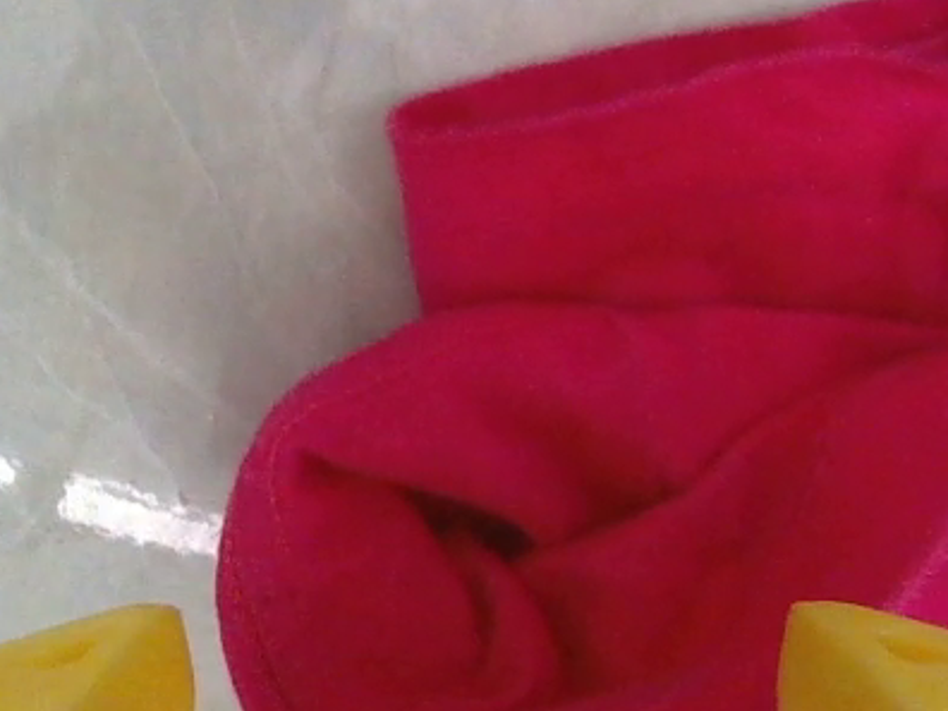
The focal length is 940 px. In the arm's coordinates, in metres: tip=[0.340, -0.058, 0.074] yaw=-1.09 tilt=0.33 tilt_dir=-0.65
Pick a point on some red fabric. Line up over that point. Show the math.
Red fabric: at (781, 293)
Going straight down, the gripper lands at: (397, 470)
Error right in the picture ≈ 0.062 m
Error up in the picture ≈ 0.017 m
Picture right, in the arm's axes = (cos(yaw), sin(yaw)) = (cos(-1.09), sin(-1.09)) = (0.462, -0.887)
Picture up, in the arm's axes = (-sin(yaw), cos(yaw)) = (0.887, 0.462)
Move = error right × picture right + error up × picture up = 0.062 × (0.462, -0.887) + 0.017 × (0.887, 0.462) = (0.044, -0.047) m
New position = tip + move = (0.340, -0.058) + (0.044, -0.047) = (0.384, -0.105) m
Distance to move = √(0.044² + (-0.047)²) = 0.064 m
Lined up before moving (within 0.02 m)? 0.064 ≥ 0.02, so no
